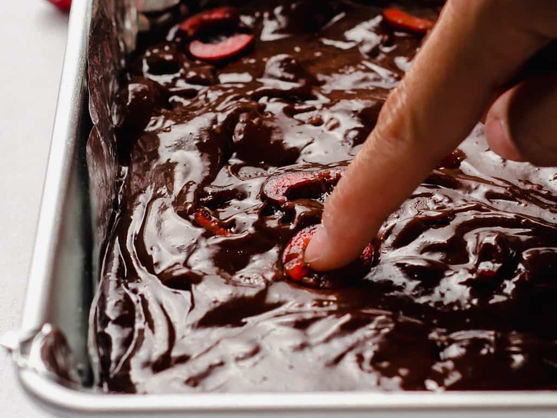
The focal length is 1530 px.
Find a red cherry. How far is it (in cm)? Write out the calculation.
Location: (315, 276)
Endpoints: (282, 257), (367, 271)
Span in the image = sqrt((367 - 282)^2 + (271 - 257)^2) = 86 px
Physical span ≈ 1.9 cm
Distance from the camera = focal length * physical span / span in the image = 1530 * 1.9 / 86 = 33.8 cm
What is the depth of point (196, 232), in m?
0.35
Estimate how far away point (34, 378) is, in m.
0.29
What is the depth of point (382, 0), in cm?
43.2
